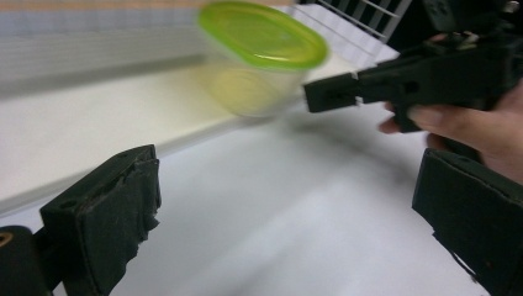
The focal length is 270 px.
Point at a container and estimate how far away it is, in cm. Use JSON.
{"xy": [253, 90], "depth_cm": 20.7}
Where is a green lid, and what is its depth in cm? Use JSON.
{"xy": [264, 36], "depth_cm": 22.4}
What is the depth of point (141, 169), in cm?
7.7
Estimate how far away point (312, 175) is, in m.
0.22
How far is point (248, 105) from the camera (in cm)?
22.0
